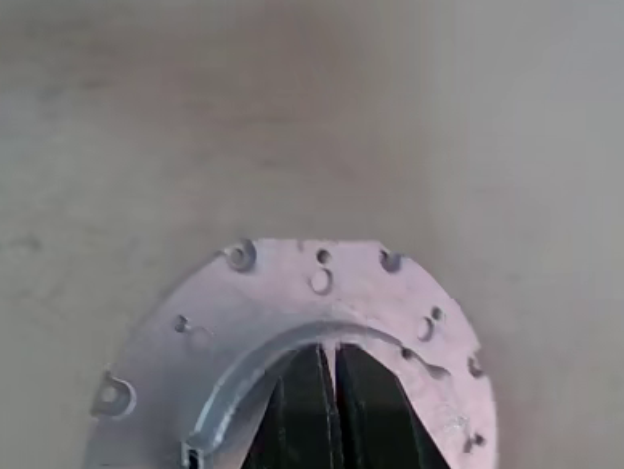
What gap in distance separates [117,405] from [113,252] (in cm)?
11.1

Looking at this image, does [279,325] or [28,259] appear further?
[28,259]

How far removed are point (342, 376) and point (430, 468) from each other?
0.070 ft

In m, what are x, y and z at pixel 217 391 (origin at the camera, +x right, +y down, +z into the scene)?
(-0.016, 0.027, 0.108)

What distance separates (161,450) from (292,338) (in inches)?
1.20

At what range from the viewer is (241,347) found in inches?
4.45

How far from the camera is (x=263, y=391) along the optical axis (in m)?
0.106

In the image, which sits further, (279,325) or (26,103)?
(26,103)

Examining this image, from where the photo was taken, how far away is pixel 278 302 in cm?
12.0

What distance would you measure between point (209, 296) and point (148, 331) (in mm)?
13

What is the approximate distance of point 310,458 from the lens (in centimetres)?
7.0

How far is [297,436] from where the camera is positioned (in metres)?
0.072

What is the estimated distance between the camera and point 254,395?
10.6cm

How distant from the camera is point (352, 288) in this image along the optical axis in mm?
129

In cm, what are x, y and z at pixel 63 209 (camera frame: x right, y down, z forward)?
(-8.8, -0.9, 22.0)

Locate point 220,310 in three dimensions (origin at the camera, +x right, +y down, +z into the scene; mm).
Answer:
(-17, 14, 117)

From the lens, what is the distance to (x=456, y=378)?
13.4 centimetres

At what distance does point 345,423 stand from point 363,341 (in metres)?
0.045

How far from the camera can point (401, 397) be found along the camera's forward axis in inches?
3.16

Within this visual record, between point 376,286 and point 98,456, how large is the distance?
0.207 feet

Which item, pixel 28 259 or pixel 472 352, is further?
pixel 28 259
